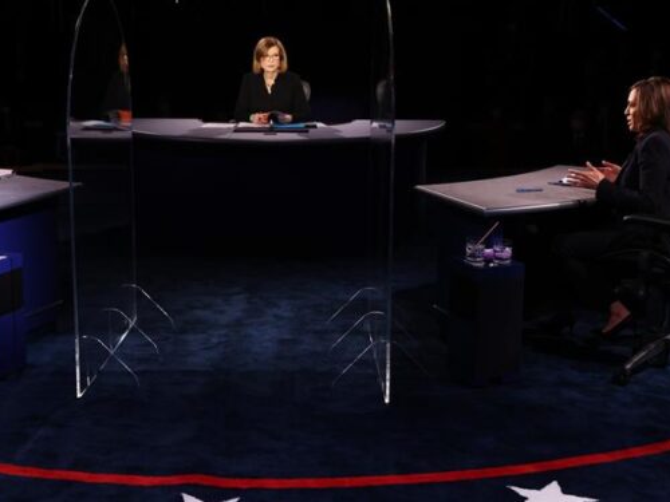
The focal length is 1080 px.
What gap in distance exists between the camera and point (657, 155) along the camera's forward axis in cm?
483

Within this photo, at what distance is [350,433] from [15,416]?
1.38 m

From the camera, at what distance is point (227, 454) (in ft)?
13.3

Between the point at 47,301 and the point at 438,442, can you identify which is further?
the point at 47,301

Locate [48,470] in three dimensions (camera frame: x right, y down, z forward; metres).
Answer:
(-1.03, 0.80, 3.86)

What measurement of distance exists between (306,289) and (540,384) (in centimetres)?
211

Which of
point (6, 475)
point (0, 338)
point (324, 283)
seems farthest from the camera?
point (324, 283)

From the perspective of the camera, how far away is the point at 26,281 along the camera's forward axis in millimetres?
5370

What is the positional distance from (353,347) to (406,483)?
1738 mm

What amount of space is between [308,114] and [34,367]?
3.85 m

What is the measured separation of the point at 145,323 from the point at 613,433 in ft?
8.65

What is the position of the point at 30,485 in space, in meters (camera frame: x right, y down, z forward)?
(-1.07, 0.82, 3.74)

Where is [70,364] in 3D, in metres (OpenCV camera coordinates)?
(-1.27, 0.55, 5.13)

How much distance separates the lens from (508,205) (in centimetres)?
503

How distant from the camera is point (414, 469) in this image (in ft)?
12.9

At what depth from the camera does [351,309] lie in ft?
20.6

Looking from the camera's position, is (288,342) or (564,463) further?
(288,342)

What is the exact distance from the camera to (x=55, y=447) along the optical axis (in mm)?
4082

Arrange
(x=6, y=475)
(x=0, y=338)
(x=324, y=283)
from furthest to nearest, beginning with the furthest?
(x=324, y=283) → (x=0, y=338) → (x=6, y=475)

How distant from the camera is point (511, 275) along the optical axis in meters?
4.81

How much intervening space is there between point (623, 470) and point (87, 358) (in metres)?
2.53

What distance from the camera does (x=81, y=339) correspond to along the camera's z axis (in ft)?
17.2

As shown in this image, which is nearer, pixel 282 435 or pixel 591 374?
pixel 282 435
